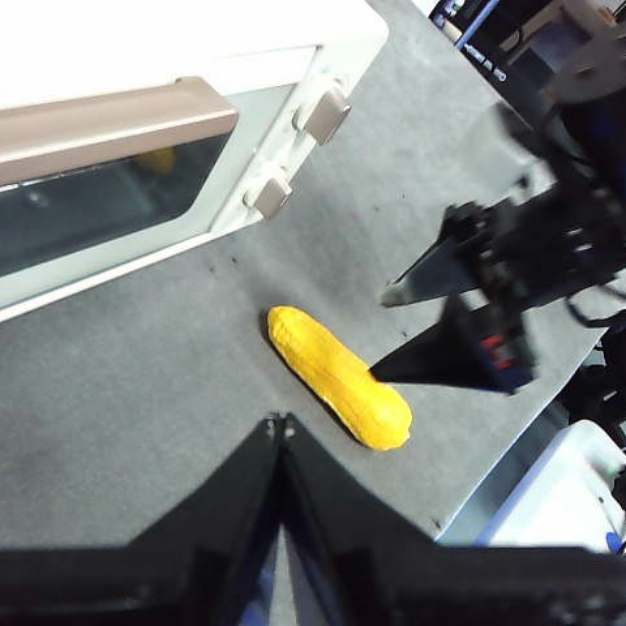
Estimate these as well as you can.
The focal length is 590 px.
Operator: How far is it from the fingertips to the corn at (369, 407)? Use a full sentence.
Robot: The Euclidean distance from the gripper fingertips to the corn at (369, 407) is 30.0 centimeters.
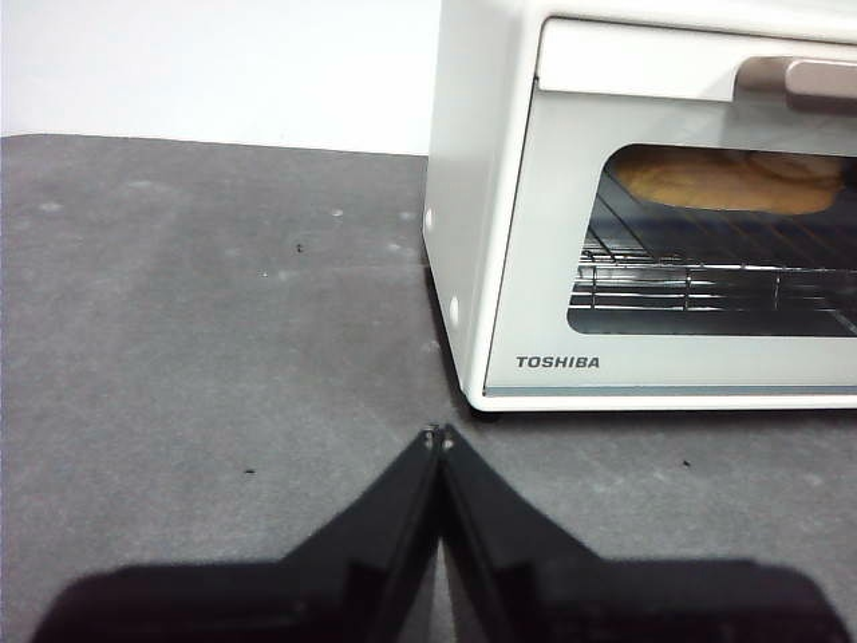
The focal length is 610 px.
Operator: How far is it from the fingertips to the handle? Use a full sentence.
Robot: The Euclidean distance from the gripper fingertips to the handle is 18.7 centimeters.
